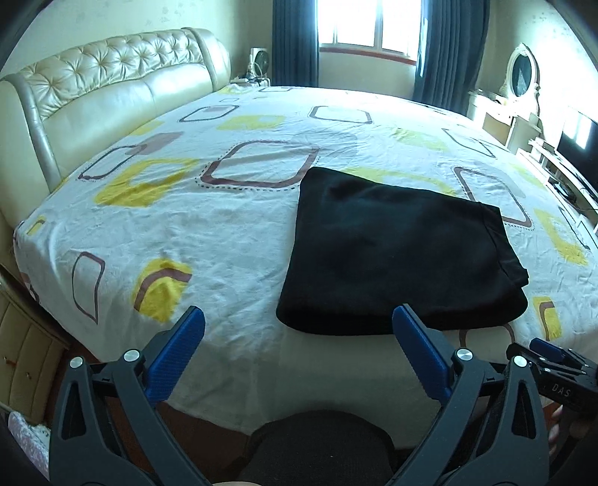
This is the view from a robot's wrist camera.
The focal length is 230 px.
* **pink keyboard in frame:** no
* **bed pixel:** (209, 224)
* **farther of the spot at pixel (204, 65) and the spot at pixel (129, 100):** the spot at pixel (204, 65)
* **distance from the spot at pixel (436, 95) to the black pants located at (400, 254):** 339.7 centimeters
